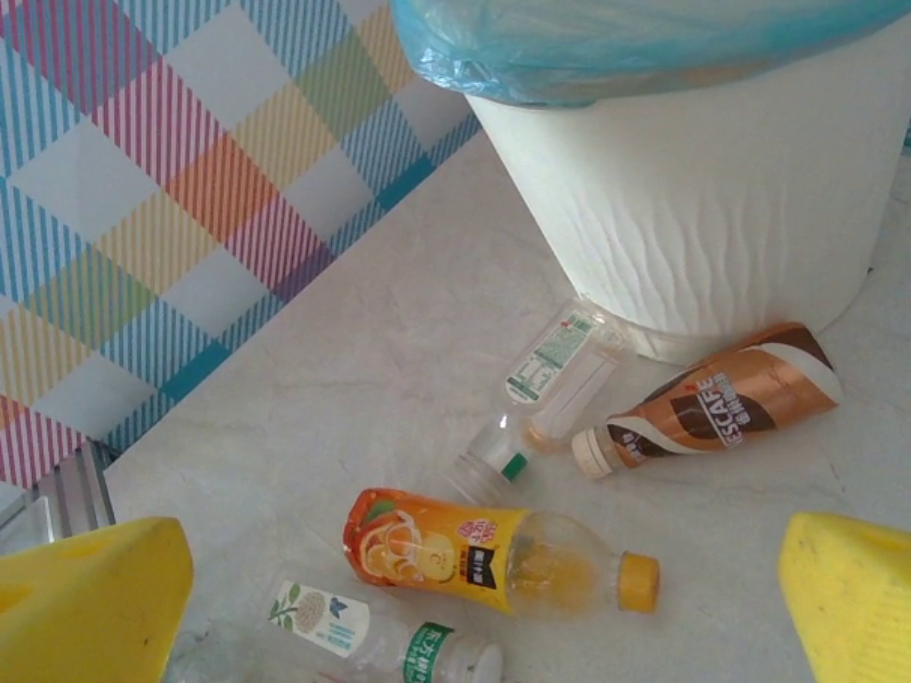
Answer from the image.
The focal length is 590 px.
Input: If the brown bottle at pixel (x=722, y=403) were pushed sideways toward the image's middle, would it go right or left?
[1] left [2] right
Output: 1
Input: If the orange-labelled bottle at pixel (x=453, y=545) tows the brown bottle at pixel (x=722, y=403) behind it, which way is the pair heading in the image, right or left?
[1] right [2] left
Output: 2
